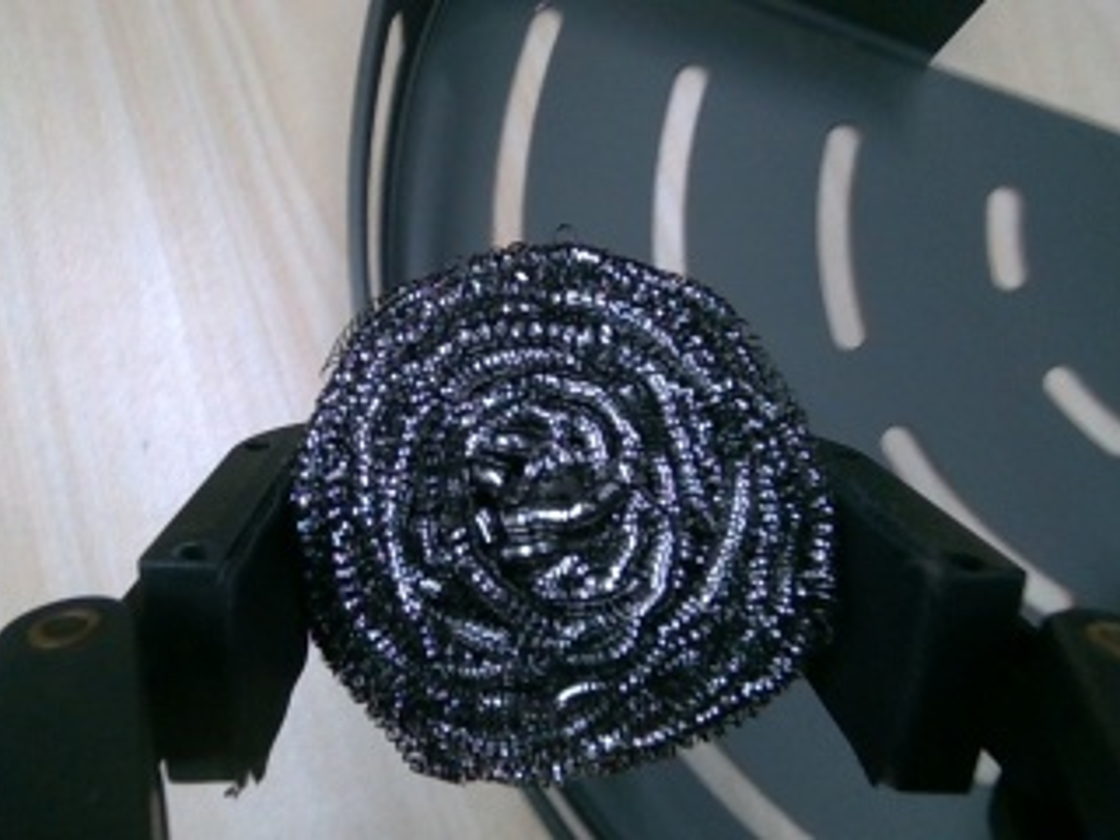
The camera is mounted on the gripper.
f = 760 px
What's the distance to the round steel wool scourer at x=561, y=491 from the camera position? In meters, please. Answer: Roughly 0.071 m.
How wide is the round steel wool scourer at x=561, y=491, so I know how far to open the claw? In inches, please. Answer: 2.0 in or so.
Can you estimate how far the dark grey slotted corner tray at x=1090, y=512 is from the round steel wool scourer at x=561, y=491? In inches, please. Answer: Straight line: 6.7 in.
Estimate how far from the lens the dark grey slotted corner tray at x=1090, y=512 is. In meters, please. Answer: Close to 0.174 m.
